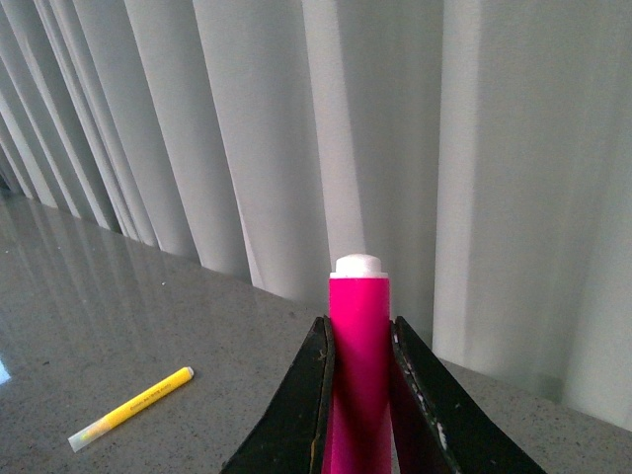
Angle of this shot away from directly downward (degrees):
65
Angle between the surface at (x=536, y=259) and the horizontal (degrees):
88
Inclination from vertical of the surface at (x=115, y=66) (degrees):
4
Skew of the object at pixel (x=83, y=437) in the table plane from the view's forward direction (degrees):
49
